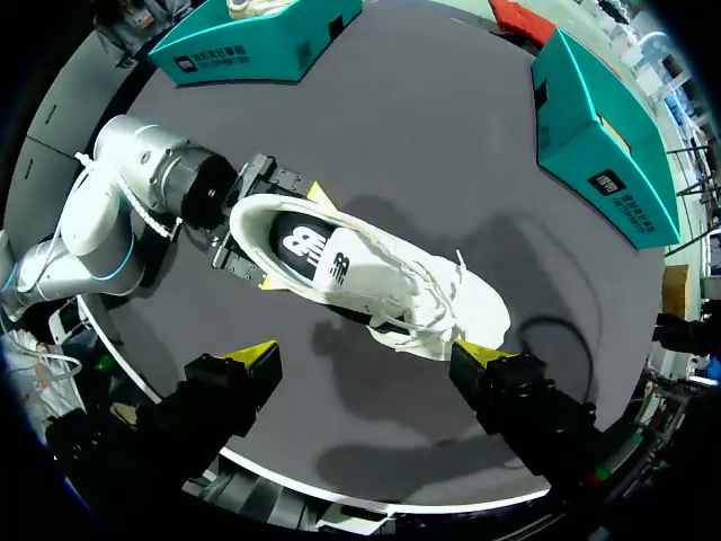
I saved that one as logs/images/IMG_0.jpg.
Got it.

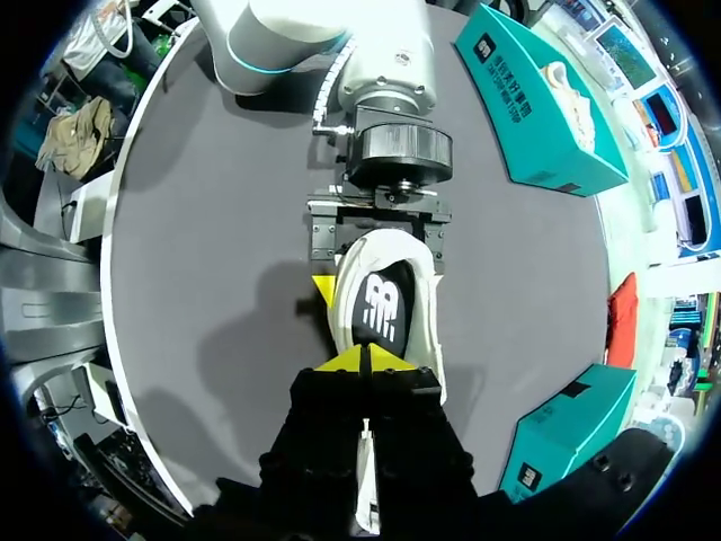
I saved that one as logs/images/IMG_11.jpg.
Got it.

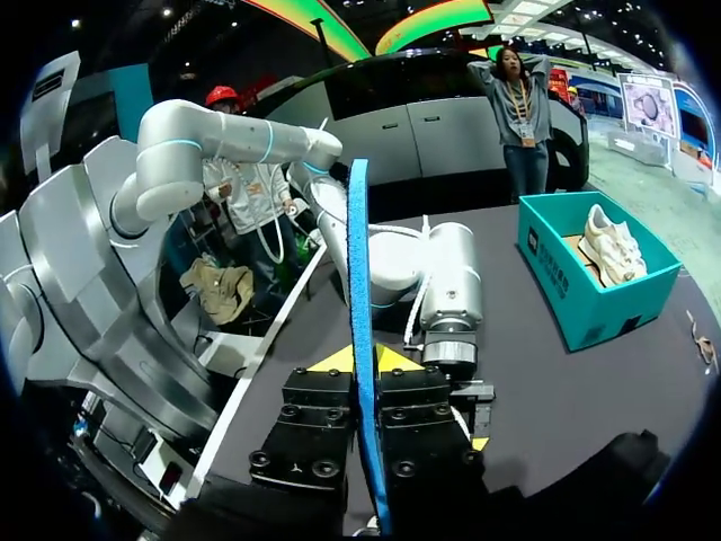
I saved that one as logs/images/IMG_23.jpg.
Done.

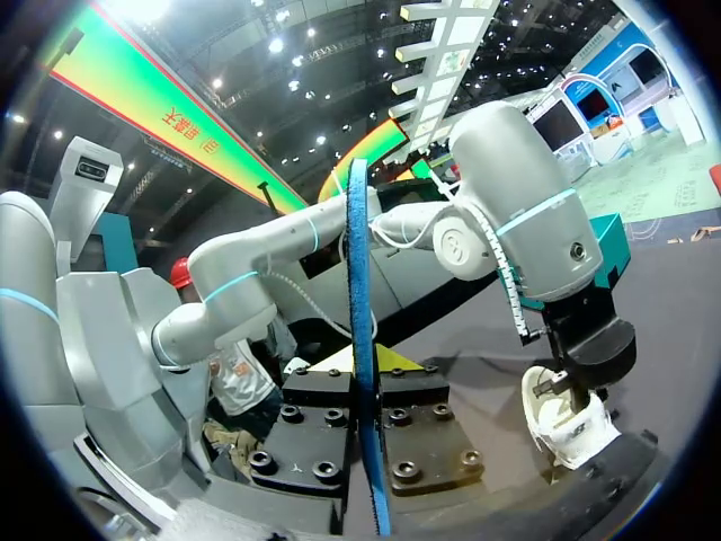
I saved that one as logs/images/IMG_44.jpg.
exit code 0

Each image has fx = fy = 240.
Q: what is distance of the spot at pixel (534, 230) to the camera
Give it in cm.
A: 15.5 centimeters
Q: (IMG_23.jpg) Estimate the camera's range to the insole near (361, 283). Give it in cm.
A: 8.8 centimeters
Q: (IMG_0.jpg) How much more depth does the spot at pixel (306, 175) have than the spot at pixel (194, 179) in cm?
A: 12.9 centimeters
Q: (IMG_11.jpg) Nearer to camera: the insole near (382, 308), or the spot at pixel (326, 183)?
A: the insole near (382, 308)
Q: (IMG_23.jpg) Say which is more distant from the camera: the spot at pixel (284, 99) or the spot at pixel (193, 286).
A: the spot at pixel (284, 99)
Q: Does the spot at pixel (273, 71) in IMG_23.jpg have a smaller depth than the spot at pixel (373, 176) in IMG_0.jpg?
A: no
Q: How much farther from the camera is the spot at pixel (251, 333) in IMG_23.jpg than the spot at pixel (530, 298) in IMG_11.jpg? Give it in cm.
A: 119.4 centimeters
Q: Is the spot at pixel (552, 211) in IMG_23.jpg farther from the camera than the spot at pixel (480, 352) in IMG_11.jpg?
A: yes
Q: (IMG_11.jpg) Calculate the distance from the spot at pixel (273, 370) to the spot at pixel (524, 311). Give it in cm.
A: 34.5 centimeters
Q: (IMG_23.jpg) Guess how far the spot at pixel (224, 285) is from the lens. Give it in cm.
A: 169.5 centimeters
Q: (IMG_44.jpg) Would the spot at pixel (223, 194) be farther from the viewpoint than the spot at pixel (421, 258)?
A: yes
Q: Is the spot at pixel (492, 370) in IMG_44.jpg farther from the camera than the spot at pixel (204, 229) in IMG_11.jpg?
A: yes
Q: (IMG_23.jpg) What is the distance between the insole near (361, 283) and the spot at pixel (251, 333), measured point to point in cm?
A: 169.1 centimeters
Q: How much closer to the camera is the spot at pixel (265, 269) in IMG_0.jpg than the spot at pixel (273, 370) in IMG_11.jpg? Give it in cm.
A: 4.0 centimeters
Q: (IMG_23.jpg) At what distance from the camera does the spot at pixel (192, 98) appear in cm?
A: 343.3 centimeters
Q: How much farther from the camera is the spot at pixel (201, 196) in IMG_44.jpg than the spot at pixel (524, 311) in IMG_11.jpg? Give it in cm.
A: 500.9 centimeters
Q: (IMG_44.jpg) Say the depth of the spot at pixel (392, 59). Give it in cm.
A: 455.0 centimeters
